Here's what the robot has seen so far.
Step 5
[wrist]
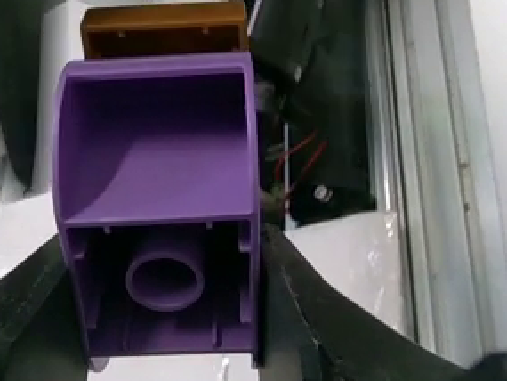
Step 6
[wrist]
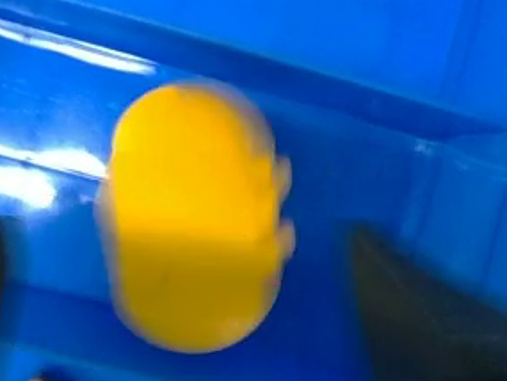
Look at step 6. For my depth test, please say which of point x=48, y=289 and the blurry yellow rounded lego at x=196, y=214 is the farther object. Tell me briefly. Looks like point x=48, y=289.
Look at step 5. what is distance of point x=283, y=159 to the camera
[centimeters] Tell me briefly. 55.0 centimetres.
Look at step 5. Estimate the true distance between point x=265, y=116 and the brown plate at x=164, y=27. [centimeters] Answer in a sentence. They're about 39.4 centimetres apart.
